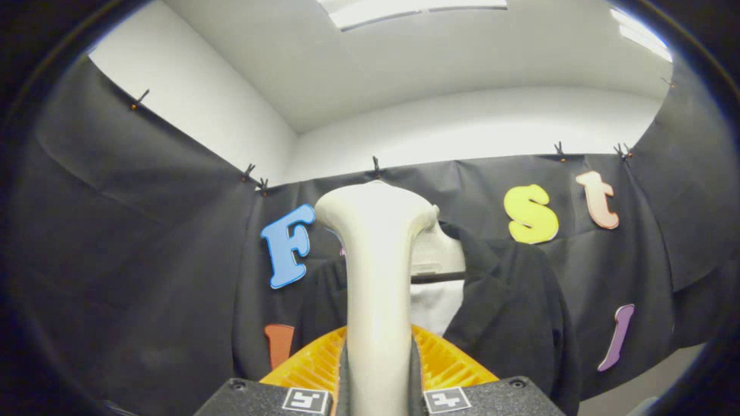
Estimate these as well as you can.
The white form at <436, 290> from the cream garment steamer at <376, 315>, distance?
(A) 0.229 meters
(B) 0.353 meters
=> A
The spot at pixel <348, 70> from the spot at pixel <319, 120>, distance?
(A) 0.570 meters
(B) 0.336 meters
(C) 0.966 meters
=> A
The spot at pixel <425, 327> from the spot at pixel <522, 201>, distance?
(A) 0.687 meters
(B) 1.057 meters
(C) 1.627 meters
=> A
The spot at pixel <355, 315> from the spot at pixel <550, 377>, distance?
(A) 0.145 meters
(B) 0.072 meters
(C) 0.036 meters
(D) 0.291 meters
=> D
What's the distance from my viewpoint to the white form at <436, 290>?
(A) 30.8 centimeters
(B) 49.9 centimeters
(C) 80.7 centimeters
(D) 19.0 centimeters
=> A
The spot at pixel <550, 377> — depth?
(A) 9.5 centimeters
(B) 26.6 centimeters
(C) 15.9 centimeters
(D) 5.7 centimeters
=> C
